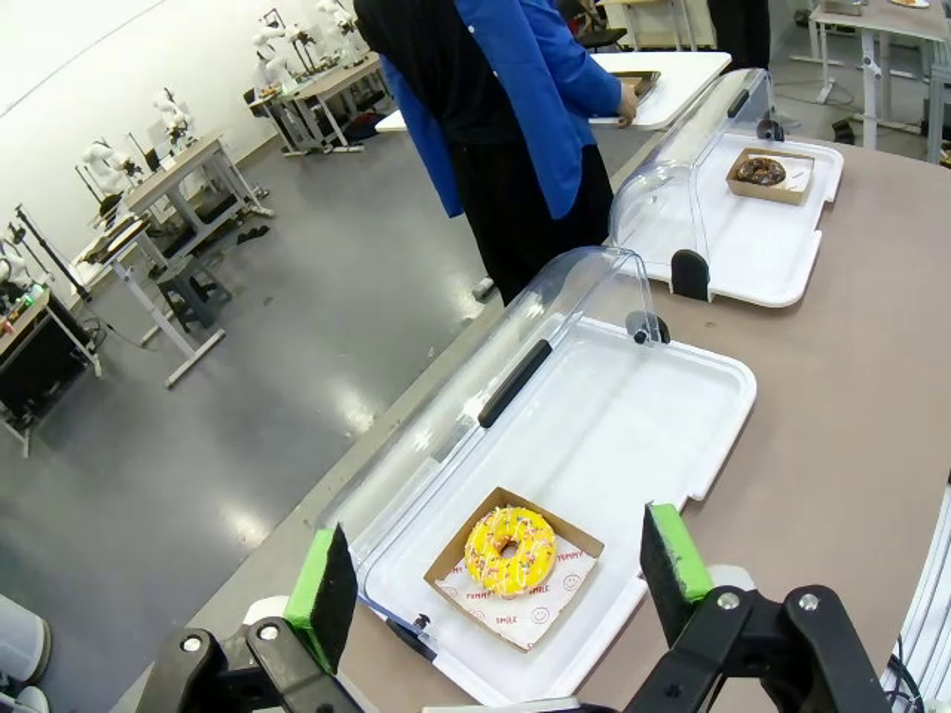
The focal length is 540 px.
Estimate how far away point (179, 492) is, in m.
2.223
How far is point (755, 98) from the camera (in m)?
0.800
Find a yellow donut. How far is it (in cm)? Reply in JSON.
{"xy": [513, 575], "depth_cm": 49.8}
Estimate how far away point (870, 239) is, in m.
0.646
